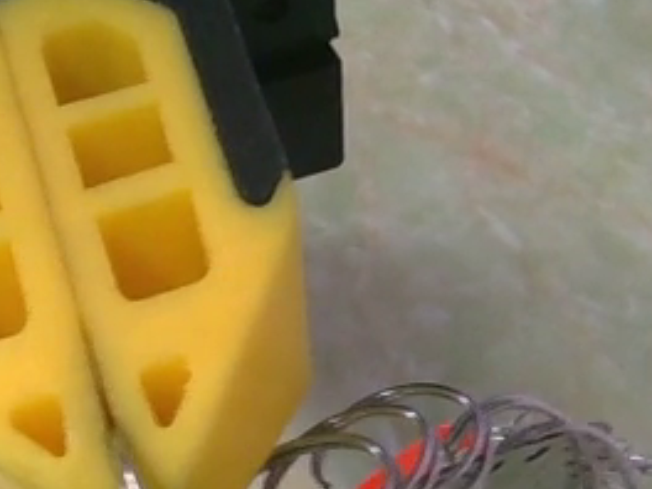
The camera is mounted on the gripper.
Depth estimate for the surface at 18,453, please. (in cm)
Around 8.8 centimetres.
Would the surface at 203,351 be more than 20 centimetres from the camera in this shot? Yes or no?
No.
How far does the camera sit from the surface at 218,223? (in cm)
It's roughly 9.9 centimetres from the lens.
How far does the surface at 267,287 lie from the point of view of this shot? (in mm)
Approximately 97 millimetres.
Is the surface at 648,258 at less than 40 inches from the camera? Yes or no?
Yes.
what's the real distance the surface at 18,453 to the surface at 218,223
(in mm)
Somewhere around 30 millimetres.
